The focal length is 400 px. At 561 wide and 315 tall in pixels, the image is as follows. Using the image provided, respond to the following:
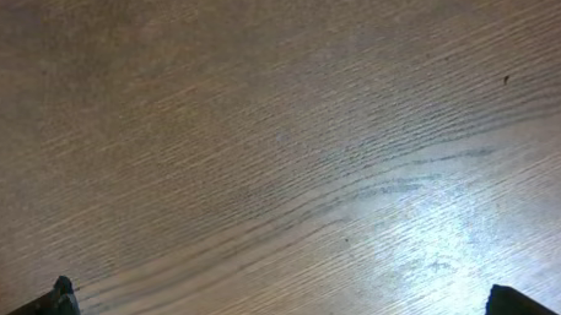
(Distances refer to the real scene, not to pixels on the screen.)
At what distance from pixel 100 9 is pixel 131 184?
85 millimetres

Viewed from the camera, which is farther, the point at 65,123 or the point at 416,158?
the point at 416,158

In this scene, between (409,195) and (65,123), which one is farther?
(409,195)

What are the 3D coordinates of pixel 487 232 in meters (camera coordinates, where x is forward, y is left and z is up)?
(0.252, -0.131, -0.047)

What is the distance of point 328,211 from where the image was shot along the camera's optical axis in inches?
8.95

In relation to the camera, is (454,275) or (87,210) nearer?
(87,210)

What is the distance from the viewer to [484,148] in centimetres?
23.7

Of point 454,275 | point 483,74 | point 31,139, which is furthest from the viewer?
point 454,275

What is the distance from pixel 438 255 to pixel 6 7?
10.47 inches

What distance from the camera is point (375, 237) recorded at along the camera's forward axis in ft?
0.78

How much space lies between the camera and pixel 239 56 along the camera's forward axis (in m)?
0.20

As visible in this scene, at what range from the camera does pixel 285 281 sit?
232 mm

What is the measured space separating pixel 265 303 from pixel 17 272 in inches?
5.29

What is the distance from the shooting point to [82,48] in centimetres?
18.4

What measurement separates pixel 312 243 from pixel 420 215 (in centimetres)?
6.8

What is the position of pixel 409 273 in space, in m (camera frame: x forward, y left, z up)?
(0.248, -0.080, -0.073)

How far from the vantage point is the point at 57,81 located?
0.18 m

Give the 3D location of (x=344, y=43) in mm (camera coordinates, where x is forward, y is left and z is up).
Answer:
(207, -33, 59)

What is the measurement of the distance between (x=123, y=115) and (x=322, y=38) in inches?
4.19

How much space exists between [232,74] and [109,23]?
0.200ft

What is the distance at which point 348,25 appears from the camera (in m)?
0.20

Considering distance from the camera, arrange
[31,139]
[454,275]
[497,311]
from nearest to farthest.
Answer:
[497,311] < [31,139] < [454,275]

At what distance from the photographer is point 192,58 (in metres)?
0.19
